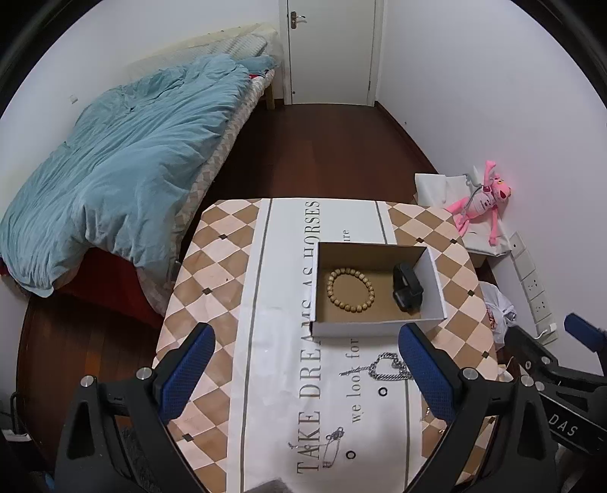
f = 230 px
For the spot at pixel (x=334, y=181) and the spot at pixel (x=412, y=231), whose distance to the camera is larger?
the spot at pixel (x=334, y=181)
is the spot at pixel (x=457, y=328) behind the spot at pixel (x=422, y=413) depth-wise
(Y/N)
Y
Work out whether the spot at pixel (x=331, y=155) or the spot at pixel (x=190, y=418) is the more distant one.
the spot at pixel (x=331, y=155)
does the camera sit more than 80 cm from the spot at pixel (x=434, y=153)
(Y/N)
Y
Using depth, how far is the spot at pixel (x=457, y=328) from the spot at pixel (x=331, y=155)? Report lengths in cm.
133.1 cm
